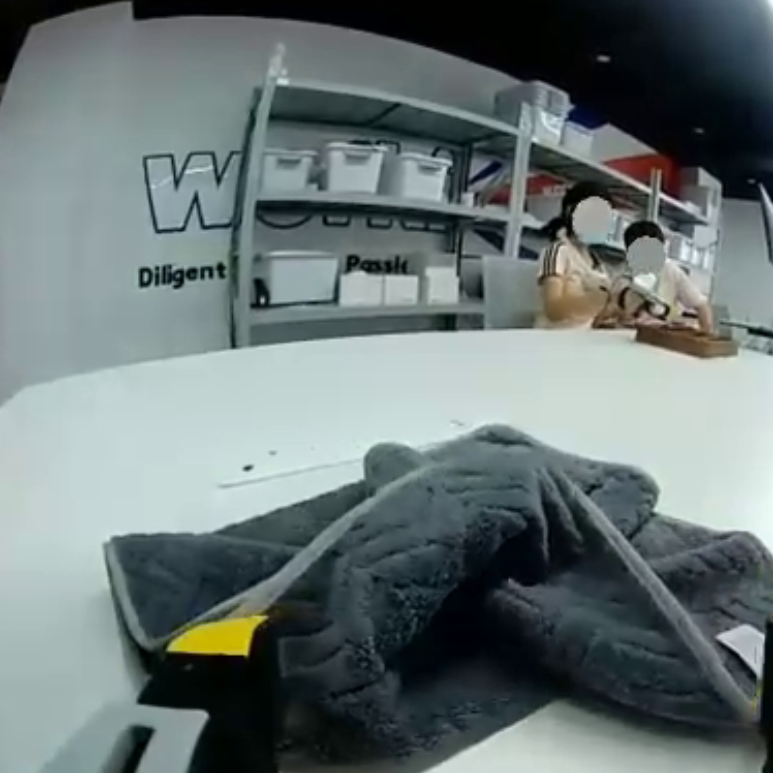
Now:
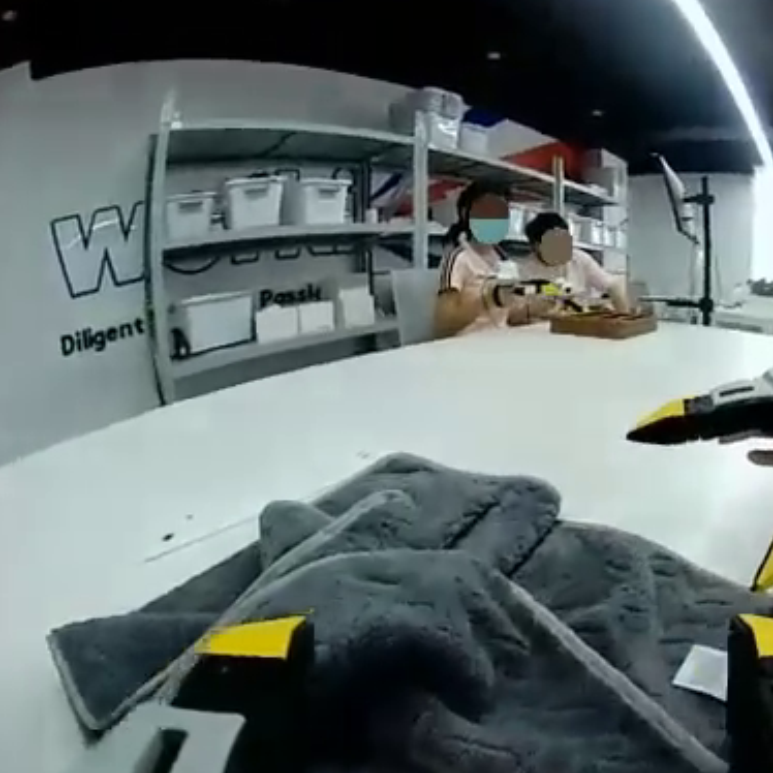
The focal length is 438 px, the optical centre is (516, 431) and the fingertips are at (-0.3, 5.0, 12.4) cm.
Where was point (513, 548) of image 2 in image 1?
[616, 529]
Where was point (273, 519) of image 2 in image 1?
[381, 458]
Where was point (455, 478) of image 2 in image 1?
[556, 456]
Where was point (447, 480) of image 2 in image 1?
[548, 456]
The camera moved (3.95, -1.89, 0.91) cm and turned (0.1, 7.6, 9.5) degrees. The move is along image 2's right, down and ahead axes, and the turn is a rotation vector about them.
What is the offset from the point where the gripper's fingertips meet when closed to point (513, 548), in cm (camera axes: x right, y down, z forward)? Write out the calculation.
Match in image 1: (616, 529)
Lens distortion: too large to triangulate
Depth by eye ≈ 27.1 cm
Right of the camera ≈ -0.2 cm
Down from the camera ≈ 7.5 cm
Offset = (right, down, depth) - fingertips = (-0.2, 7.5, 27.1) - (-0.3, 5.0, 12.4) = (0.1, 2.5, 14.7) cm
Is that point where the fingertips would close? no
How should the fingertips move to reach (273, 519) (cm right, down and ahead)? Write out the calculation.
Match in image 1: (381, 458)
Lens distortion: too large to triangulate
Depth by eye ≈ 24.1 cm
Right of the camera ≈ -15.3 cm
Down from the camera ≈ 5.6 cm
Offset = (right, down, depth) - fingertips = (-15.3, 5.6, 24.1) - (-0.3, 5.0, 12.4) = (-15.0, 0.6, 11.7) cm
Is that point where the fingertips would close? no
